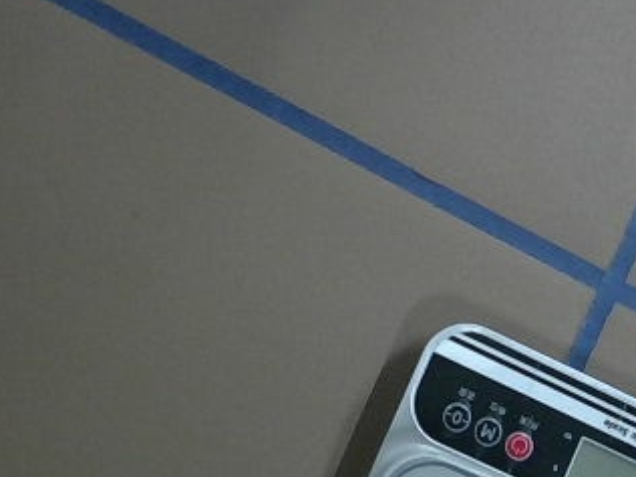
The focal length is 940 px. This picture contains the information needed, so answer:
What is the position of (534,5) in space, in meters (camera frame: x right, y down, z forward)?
(0.096, -0.103, 0.420)

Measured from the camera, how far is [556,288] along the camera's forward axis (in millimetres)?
410

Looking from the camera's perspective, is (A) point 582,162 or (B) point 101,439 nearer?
(B) point 101,439

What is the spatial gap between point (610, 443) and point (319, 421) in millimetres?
124

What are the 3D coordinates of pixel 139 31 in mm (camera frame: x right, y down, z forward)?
(-74, -86, 400)

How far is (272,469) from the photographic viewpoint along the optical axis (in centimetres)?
39.0

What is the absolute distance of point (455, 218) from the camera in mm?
408

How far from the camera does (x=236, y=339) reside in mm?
393

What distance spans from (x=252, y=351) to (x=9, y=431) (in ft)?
0.341

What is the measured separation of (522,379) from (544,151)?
102 millimetres

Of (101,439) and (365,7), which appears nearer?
(101,439)

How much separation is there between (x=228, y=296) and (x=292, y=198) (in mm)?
50

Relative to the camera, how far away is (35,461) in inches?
14.97

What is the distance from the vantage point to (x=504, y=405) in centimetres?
38.4

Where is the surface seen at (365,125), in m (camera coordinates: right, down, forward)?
(0.020, -0.048, 0.407)

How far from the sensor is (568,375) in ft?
1.276

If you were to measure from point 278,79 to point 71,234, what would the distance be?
0.356 feet

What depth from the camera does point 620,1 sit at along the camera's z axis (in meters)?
0.424

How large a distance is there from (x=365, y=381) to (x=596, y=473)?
105 millimetres

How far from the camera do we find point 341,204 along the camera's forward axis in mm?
403
